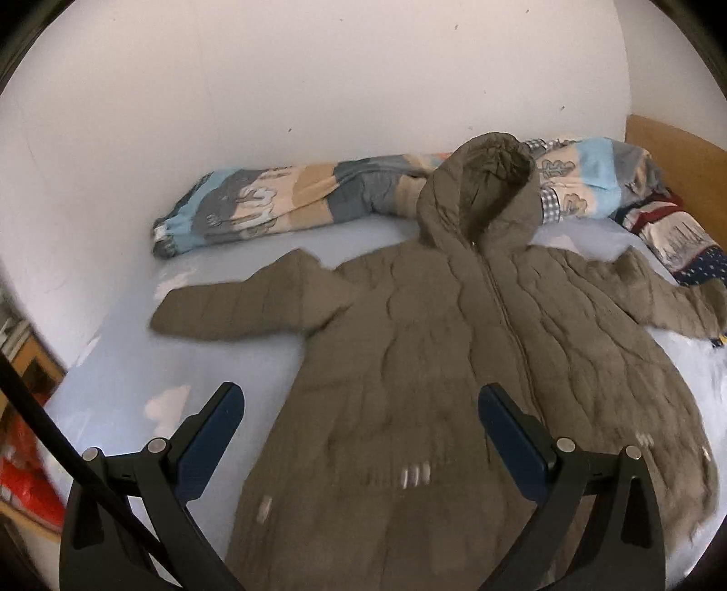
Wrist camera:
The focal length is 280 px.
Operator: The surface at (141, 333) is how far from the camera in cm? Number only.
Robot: 44.7
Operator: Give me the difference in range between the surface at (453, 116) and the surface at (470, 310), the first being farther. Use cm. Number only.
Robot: 52.4
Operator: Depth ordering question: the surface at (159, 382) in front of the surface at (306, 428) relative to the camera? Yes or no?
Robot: no
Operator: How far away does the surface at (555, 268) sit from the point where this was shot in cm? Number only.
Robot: 40.0
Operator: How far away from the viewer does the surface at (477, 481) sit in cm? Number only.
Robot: 17.1
